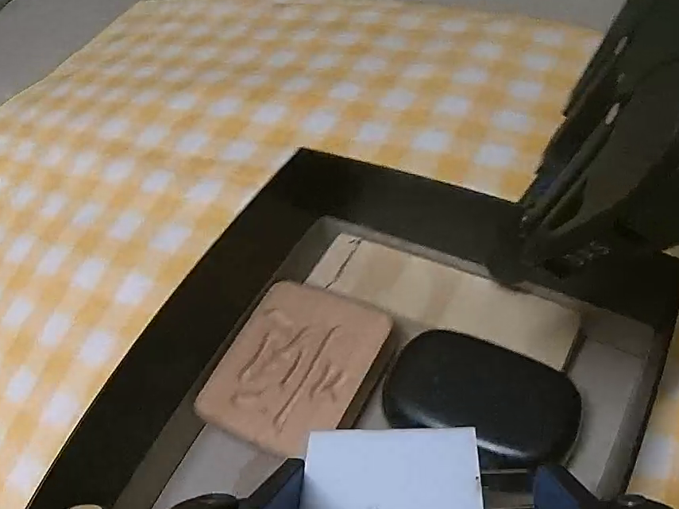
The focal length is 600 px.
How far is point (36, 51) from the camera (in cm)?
50.8
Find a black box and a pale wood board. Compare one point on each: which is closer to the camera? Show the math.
Black box: pixel (171, 327), depth ≈ 22.0 cm
Pale wood board: pixel (465, 295), depth ≈ 26.5 cm
Compare the depths: 22.0 < 26.5
Closer to the camera: black box
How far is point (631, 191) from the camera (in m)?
0.12
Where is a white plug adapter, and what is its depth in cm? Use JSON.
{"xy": [394, 498], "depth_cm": 13.3}
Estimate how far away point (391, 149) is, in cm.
35.1
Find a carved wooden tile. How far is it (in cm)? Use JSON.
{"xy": [298, 367], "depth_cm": 24.8}
